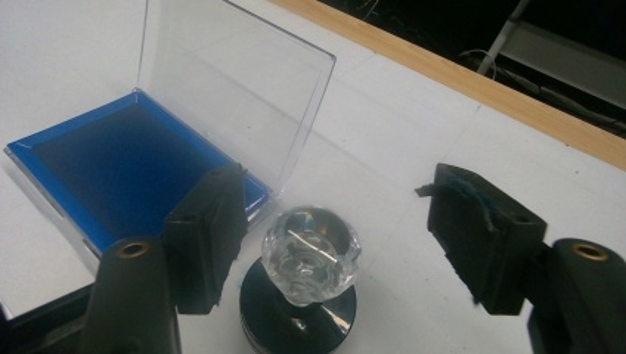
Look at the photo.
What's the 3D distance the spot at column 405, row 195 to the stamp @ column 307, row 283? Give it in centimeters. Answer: about 13.6 centimeters
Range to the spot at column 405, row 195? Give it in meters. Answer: about 0.221 meters
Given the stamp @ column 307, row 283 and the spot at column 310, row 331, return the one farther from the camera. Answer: the spot at column 310, row 331
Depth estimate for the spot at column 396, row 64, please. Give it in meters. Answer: about 0.335 meters
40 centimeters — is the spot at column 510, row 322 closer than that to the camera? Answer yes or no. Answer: yes
